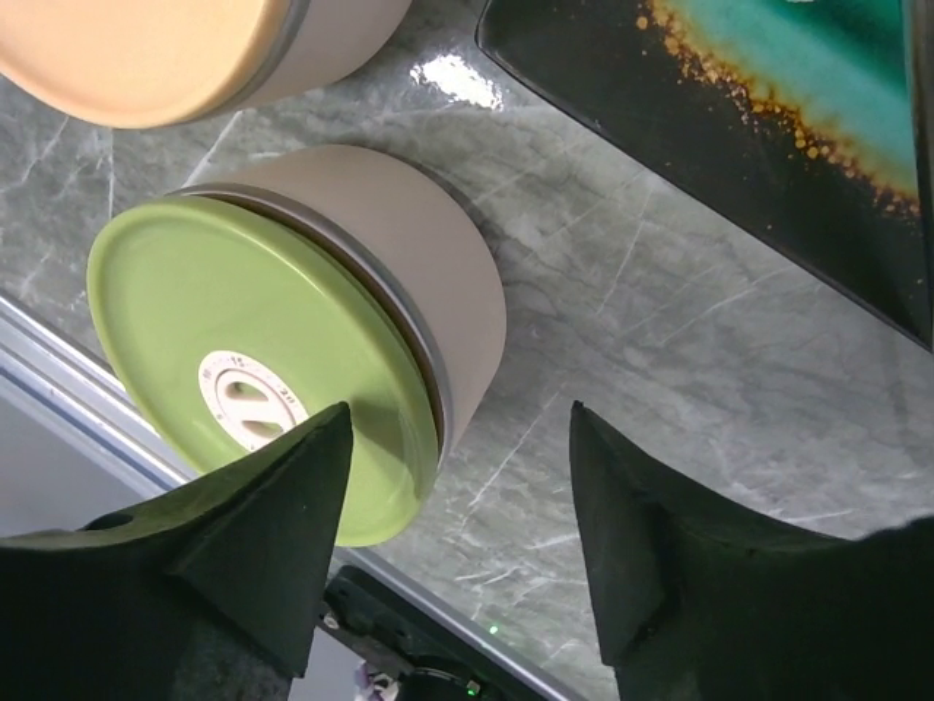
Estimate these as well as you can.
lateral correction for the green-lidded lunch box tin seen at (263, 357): Left.
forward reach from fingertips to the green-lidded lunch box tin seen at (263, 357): 1.8 centimeters.
